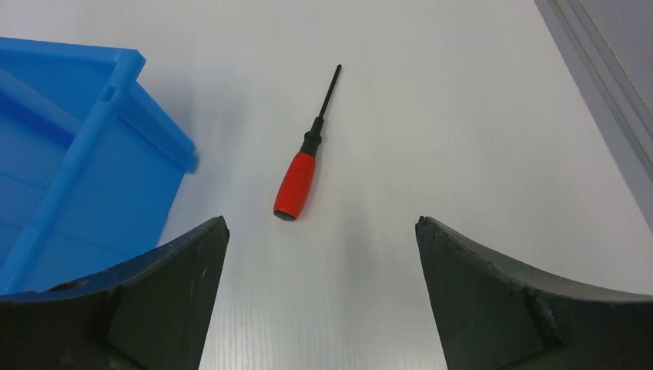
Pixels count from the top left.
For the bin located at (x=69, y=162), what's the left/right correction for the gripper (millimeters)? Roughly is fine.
left: 144
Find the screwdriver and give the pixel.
(x=299, y=179)
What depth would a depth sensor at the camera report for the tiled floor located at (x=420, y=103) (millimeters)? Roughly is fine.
not in view
